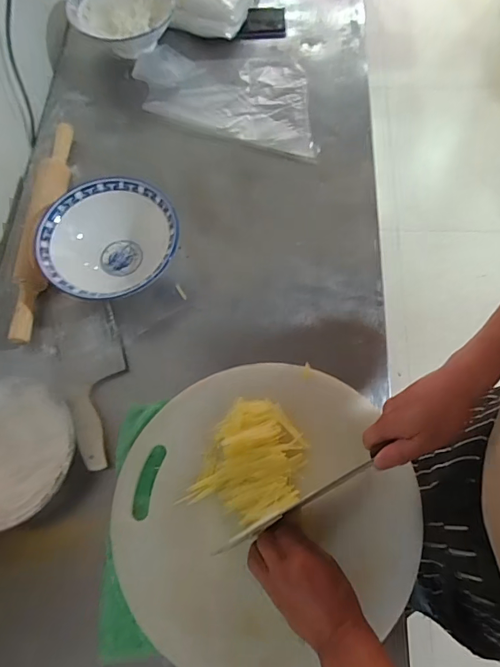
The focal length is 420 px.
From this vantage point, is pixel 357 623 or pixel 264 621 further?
pixel 264 621

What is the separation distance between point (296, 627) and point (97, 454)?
0.311 m

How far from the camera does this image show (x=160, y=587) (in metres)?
0.482

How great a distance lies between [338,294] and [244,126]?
0.358 m

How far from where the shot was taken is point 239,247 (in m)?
0.672

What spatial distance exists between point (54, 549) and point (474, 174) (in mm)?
1982

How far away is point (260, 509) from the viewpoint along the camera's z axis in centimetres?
49.1

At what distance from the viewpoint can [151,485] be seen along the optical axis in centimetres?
54.0

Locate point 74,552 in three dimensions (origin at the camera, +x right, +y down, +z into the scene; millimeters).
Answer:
(-210, 268, 519)

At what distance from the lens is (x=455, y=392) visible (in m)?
0.396

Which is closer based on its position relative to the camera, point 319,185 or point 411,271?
point 319,185

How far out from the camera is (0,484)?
52.8 centimetres

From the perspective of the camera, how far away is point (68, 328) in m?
0.647

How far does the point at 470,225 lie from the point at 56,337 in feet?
5.624

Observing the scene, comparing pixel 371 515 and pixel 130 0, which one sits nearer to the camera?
pixel 371 515

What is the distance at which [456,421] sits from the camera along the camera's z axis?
1.274 feet

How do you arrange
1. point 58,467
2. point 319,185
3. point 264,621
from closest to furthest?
point 264,621
point 58,467
point 319,185

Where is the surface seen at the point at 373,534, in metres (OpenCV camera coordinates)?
(0.152, 0.243, 0.480)

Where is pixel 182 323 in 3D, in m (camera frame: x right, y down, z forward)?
(-0.095, -0.013, 0.633)

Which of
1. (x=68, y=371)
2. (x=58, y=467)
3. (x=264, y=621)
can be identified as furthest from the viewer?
(x=68, y=371)

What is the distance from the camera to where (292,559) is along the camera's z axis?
408 millimetres

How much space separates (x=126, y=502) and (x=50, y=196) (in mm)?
515

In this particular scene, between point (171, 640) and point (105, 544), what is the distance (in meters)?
0.135
